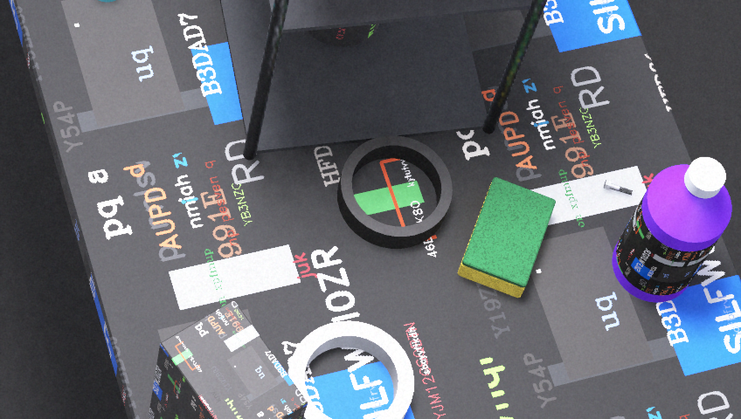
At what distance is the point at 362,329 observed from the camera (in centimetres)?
188.2

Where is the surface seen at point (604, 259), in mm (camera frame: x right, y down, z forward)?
(198, 43, 1968)

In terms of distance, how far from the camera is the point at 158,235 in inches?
75.56

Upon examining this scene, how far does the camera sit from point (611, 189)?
1999 mm

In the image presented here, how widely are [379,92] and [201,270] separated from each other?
0.229m

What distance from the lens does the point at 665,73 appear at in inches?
110.99

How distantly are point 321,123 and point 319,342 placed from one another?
0.211 m

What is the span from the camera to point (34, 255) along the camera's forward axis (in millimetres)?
2597

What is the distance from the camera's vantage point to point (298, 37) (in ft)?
6.609

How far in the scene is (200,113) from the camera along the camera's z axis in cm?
197.5

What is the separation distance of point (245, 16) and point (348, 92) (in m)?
0.113

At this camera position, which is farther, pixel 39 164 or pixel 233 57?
pixel 39 164

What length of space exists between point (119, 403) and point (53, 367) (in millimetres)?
83

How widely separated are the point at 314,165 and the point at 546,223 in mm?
203

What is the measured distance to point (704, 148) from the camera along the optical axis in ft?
9.124

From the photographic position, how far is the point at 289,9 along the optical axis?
1.789 m

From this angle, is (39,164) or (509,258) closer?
(509,258)

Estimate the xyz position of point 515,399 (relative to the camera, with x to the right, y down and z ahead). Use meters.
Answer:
(0.119, 0.156, 1.901)

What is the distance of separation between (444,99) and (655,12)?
907mm

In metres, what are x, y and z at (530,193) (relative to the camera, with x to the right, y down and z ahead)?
(0.135, -0.014, 1.954)
